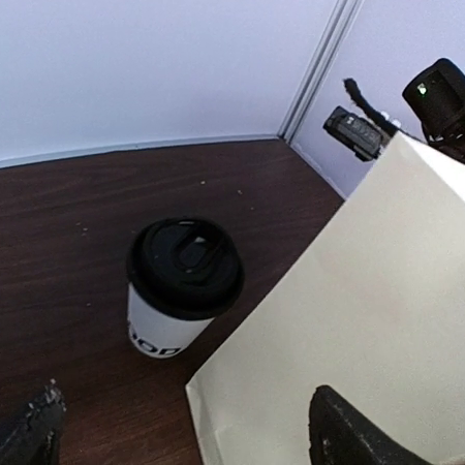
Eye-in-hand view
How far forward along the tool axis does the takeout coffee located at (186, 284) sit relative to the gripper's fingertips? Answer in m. around 0.130 metres
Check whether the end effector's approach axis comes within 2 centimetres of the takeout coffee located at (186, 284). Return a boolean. false
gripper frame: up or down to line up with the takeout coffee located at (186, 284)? down
